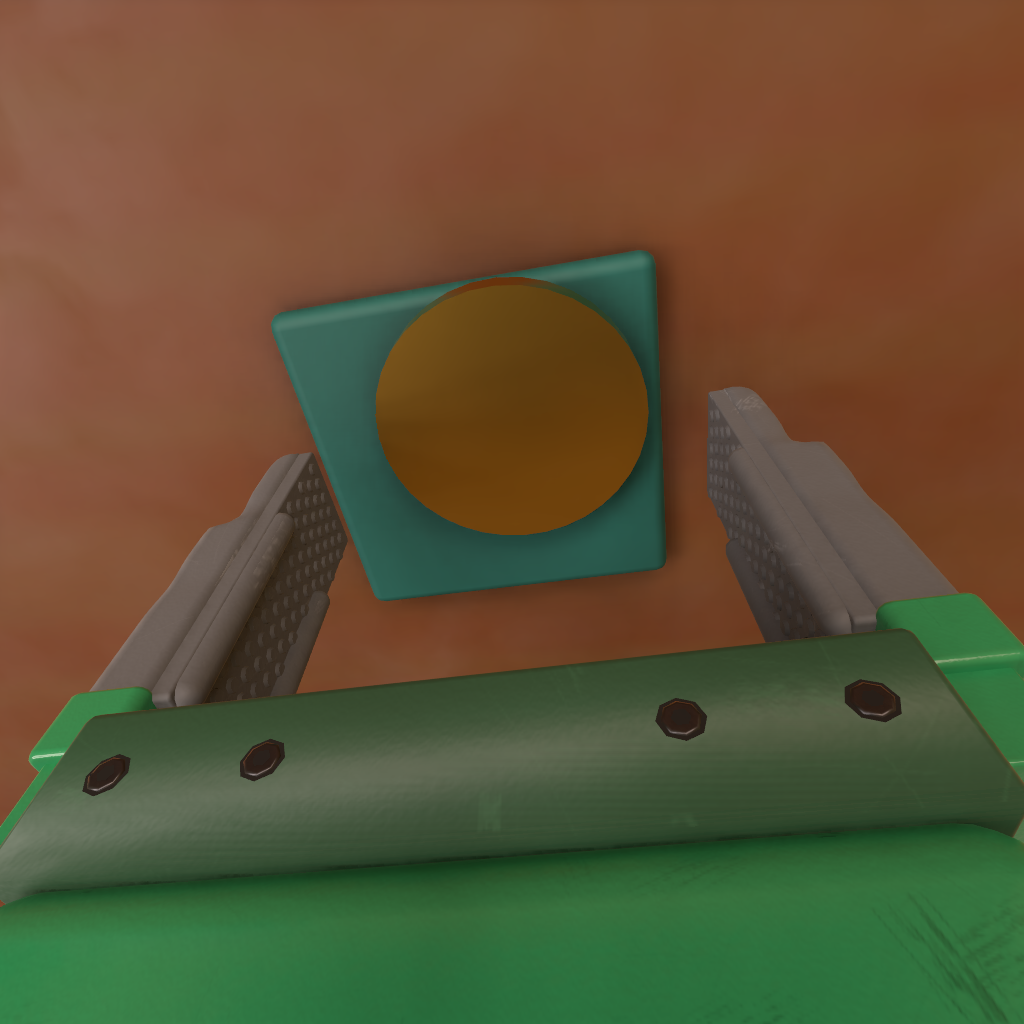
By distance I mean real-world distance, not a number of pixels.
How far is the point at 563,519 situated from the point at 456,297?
6.9 cm

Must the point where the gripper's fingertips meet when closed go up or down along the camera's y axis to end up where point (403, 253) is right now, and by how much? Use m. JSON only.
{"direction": "up", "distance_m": 0.055}

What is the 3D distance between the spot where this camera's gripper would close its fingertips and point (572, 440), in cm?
2.1

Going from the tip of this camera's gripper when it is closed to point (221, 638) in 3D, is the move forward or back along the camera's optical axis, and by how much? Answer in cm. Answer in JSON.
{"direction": "back", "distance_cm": 5.4}

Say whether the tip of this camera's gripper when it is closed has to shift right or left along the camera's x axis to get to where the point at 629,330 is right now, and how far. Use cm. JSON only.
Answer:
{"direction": "right", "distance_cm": 3.0}

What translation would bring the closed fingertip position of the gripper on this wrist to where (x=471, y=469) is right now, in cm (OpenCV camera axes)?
(-1.2, -0.2, 1.7)

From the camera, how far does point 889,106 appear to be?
13.5 centimetres

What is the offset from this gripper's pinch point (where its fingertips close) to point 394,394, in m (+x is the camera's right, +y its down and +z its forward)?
(-0.031, -0.020, 0.005)

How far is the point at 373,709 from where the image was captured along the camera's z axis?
0.219 feet

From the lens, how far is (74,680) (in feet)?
0.81

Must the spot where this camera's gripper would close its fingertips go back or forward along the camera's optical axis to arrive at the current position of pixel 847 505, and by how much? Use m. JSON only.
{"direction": "back", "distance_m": 0.056}

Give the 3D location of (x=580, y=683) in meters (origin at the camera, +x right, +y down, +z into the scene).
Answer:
(0.007, 0.018, 0.065)

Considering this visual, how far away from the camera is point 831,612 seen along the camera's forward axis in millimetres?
81

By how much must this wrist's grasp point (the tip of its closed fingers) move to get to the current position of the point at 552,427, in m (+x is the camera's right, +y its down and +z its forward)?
(0.010, -0.012, 0.009)

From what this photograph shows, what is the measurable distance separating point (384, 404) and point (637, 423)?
67 millimetres

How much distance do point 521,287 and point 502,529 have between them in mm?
70

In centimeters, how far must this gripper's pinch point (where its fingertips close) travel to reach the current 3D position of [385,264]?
6.2

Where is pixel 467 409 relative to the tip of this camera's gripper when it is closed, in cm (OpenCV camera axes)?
(-1.2, -1.7, 0.6)

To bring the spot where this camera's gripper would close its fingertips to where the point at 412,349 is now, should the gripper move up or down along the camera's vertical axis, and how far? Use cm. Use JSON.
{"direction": "up", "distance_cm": 3.0}

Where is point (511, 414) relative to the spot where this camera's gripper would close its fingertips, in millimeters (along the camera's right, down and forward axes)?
(0, -15, 7)
